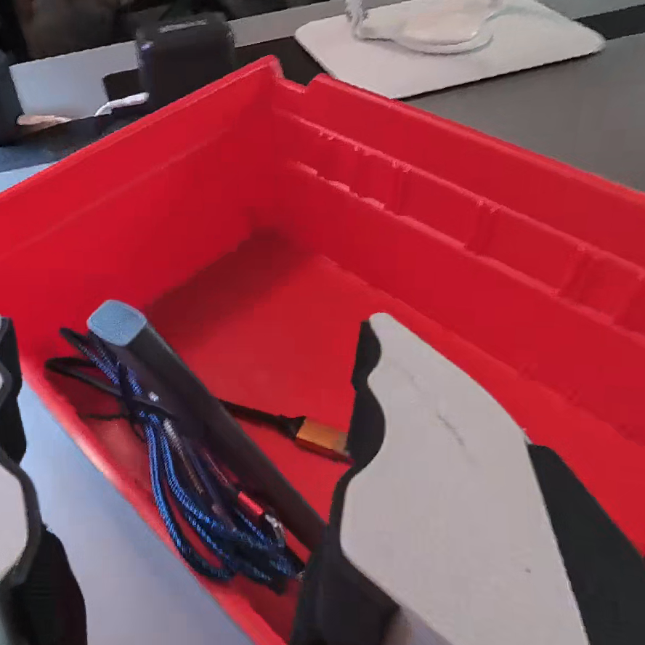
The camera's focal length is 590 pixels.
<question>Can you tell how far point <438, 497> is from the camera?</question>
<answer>Roughly 8.3 centimeters from the viewpoint.</answer>
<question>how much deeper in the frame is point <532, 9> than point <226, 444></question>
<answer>Close to 48.1 centimeters.</answer>
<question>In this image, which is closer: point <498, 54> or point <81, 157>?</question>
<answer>Should be point <81, 157>.</answer>
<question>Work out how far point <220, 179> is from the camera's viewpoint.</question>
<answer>Close to 33.2 centimeters.</answer>
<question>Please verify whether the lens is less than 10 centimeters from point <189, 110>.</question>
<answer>no</answer>
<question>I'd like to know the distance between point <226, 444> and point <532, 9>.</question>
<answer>Somewhere around 61.2 centimeters.</answer>
